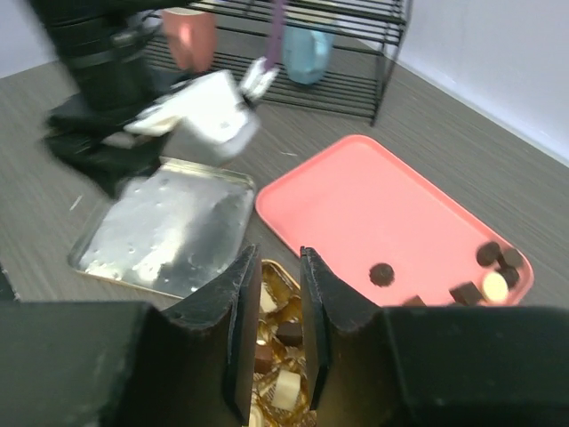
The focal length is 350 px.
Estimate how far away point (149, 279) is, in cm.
39.4
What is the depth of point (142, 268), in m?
0.401
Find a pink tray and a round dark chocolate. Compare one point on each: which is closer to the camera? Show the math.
Pink tray: at (354, 204), depth ≈ 46.8 cm
Round dark chocolate: at (382, 275), depth ≈ 39.6 cm
Compare the depths: 39.6 < 46.8
Closer to the camera: round dark chocolate
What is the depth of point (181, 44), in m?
0.522
